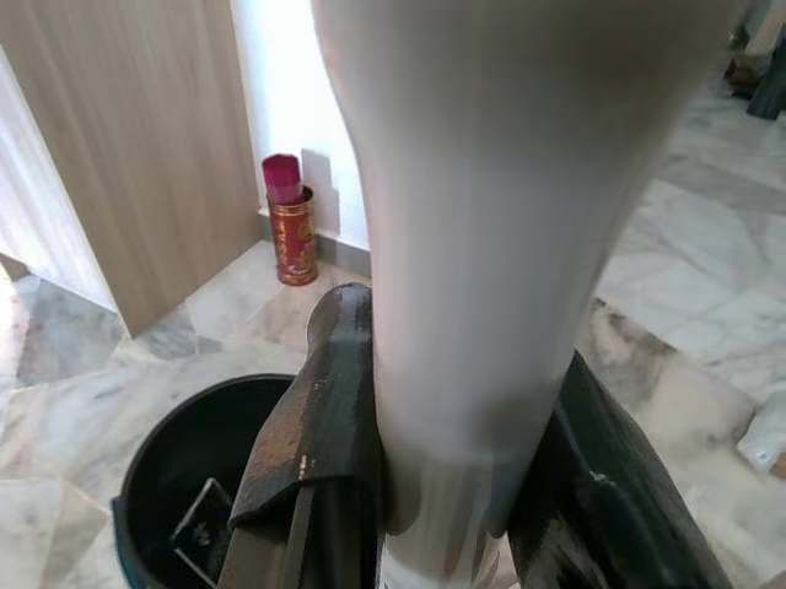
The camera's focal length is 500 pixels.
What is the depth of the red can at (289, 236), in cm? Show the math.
Actual size ≈ 9.2 cm
Edges: (274, 238), (314, 235)
Size in pixels = √((314 - 274)² + (238 - 235)²) = 40 px
Depth = focal length × actual size / size in pixels = 500 × 9.2 / 40 = 115.0 cm
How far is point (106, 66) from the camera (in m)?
0.821
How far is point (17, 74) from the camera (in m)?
0.717
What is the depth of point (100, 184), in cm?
87.3
